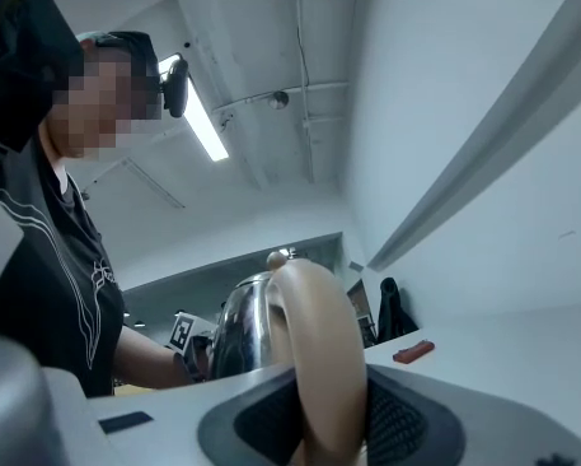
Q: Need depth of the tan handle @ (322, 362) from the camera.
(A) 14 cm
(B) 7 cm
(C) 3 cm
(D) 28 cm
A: (B) 7 cm
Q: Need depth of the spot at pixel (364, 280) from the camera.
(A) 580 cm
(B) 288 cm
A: (B) 288 cm
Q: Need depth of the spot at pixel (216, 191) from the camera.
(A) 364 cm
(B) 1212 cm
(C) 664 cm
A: (A) 364 cm
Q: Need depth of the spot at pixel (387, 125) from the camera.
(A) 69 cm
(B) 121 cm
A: (B) 121 cm
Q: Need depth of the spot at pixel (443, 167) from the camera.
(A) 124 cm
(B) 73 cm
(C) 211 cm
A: (B) 73 cm
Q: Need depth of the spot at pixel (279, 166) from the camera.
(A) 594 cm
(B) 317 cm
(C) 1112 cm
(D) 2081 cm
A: (B) 317 cm
